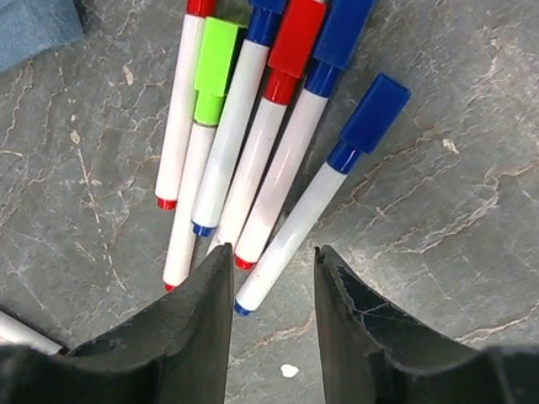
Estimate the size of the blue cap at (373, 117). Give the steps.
True size ≈ 3.3 cm
Opposite edges: (338, 170), (396, 83)
Apparent size = sqrt((396 - 338)^2 + (170 - 83)^2) = 105 px
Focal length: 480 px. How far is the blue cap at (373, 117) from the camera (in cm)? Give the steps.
Depth = focal length * true size / apparent size = 480 * 3.3 / 105 = 15.1 cm
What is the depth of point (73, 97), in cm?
18.9
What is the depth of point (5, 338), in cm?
23.0
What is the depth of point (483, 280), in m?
0.167
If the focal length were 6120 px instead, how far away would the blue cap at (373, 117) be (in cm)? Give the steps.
Depth = focal length * true size / apparent size = 6120 * 3.3 / 105 = 192.3 cm
